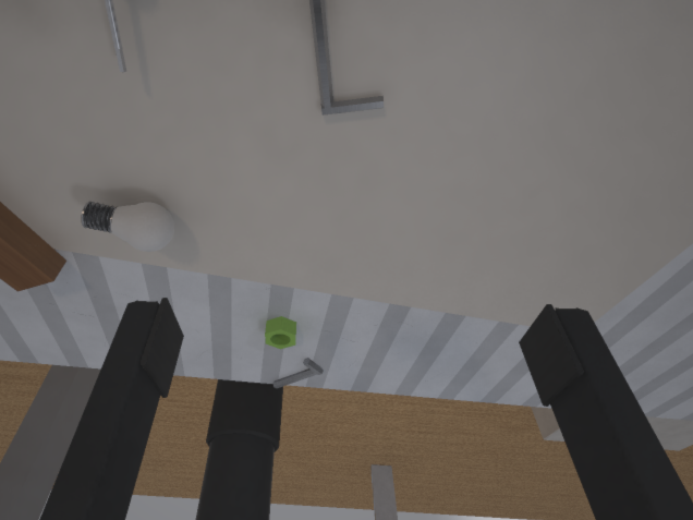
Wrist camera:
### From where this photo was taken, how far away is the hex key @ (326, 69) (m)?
0.186 metres

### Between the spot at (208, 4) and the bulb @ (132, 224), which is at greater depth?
the bulb @ (132, 224)

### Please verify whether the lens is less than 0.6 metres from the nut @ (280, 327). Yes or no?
yes

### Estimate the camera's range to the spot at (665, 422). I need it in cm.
170.6 centimetres

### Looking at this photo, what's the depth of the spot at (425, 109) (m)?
0.209 metres

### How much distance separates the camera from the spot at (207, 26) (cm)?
17.4 centimetres

